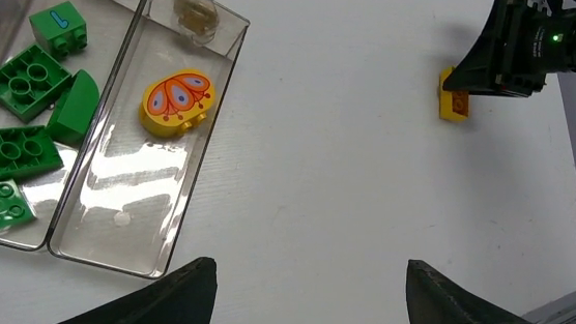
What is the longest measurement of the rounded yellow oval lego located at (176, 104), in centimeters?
About 6.8 cm.
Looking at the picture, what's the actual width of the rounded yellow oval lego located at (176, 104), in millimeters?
About 44 mm.
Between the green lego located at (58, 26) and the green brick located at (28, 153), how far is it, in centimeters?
About 9.8 cm.
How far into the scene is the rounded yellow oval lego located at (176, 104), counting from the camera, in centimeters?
About 33.8 cm.
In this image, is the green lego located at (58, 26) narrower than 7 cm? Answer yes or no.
Yes.
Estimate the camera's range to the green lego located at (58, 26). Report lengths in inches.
About 11.8 in.
